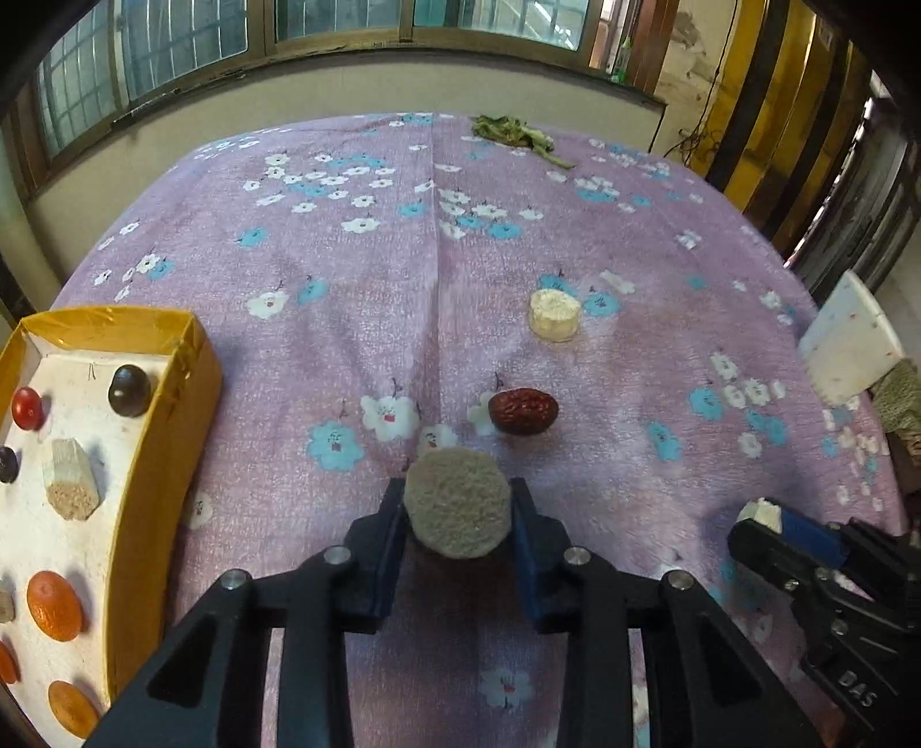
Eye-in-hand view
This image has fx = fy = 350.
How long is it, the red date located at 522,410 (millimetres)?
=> 29 mm
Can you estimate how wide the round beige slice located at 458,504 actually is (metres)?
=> 0.032 m
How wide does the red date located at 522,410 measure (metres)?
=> 0.020 m
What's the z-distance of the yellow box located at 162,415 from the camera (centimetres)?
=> 10.0 cm
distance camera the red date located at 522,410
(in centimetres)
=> 13.9 cm
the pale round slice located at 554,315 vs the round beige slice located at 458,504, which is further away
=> The pale round slice
